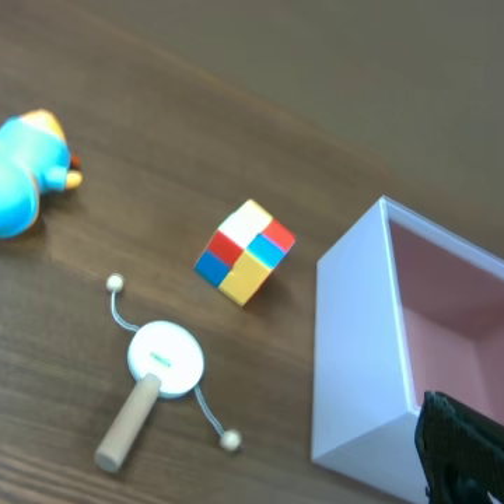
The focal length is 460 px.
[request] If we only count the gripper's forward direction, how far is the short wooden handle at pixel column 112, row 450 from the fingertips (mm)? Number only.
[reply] 94
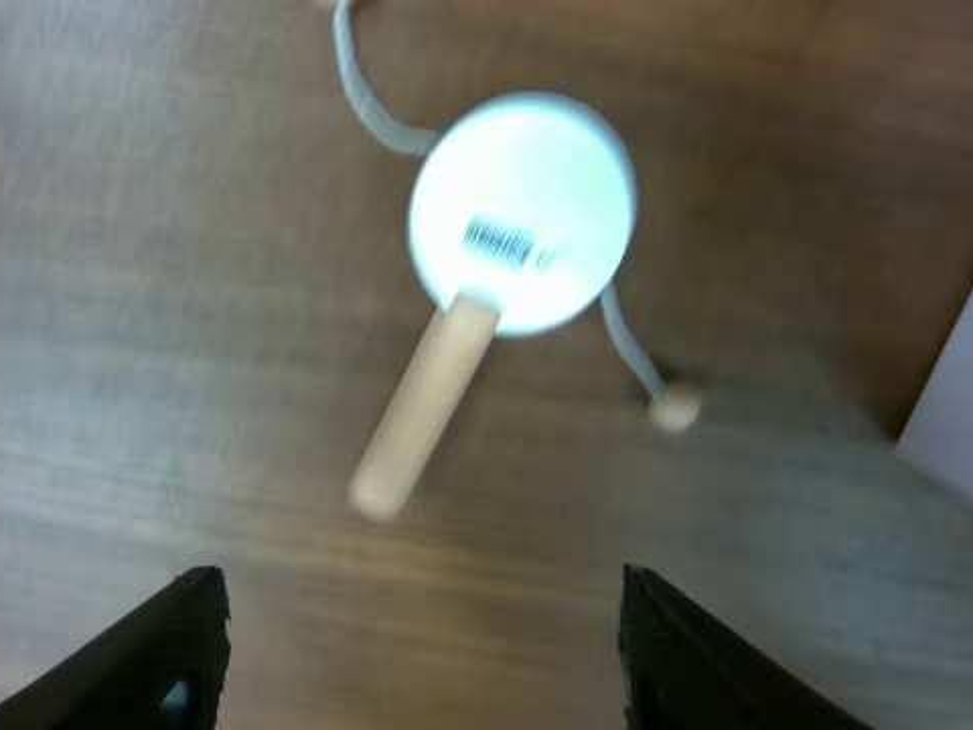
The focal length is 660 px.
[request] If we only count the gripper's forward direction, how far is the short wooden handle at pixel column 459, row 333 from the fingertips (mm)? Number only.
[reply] 68
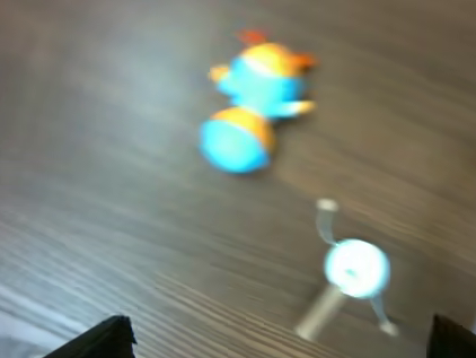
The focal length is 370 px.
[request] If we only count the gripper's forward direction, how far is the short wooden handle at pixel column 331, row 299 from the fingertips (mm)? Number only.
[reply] 182
